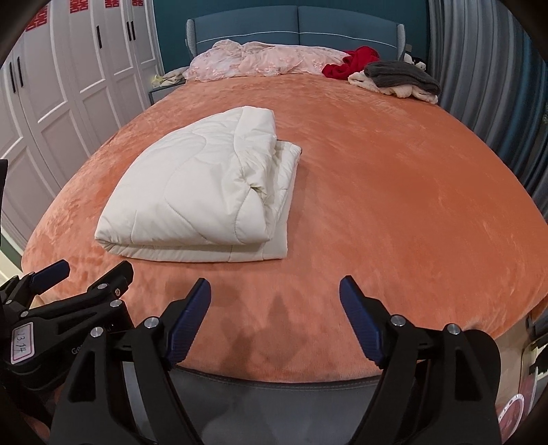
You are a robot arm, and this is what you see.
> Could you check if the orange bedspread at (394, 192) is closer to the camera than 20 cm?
No
